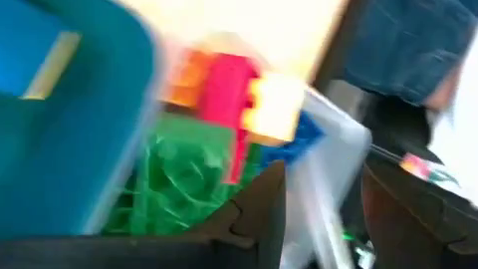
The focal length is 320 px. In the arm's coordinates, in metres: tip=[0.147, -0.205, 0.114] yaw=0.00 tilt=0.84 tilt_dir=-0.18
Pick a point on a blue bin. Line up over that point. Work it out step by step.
Blue bin: pixel (21, 163)
Where the gripper would land: (193, 111)
Offset right in the image ≈ -0.066 m
Offset up in the image ≈ -0.019 m
Image right, in the arm's axes = (cos(yaw), sin(yaw)) = (cos(0.00), sin(0.00)) = (1.000, 0.000)
Image up, in the arm's axes = (-sin(yaw), cos(yaw)) = (0.000, 1.000)
Move = offset right × image right + offset up × image up = -0.066 × (1.000, 0.000) + (-0.019) × (0.000, 1.000) = (-0.066, -0.019) m
Target = tip + move = (0.147, -0.205) + (-0.066, -0.019) = (0.081, -0.224) m
Length of the move = √((-0.066)² + (-0.019)²) = 0.069 m
Already lined up (within 0.02 m)? 0.069 ≥ 0.02, so no
